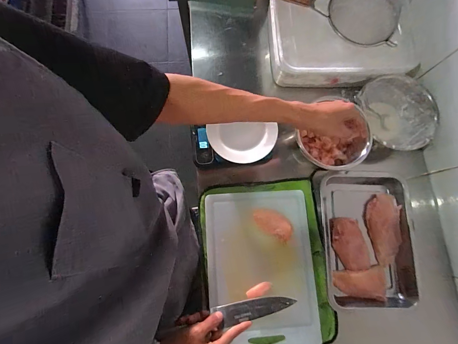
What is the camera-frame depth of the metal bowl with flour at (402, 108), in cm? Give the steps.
Edge pixels: (357, 103), (437, 104)
Actual span parallel to the image plane ≈ 20.3 cm
Span in the image = √((437 - 357)² + (104 - 103)²) = 80 px
Focal length ≈ 250 px
Distance = focal length · actual span / span in the image = 250 · 20.3 / 80 = 63.4 cm
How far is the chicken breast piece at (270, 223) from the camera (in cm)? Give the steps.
Edge pixels: (252, 213), (292, 233)
Actual span parallel to the image plane ≈ 10.5 cm
Span in the image = √((292 - 252)² + (233 - 213)²) = 45 px
Distance = focal length · actual span / span in the image = 250 · 10.5 / 45 = 58.3 cm
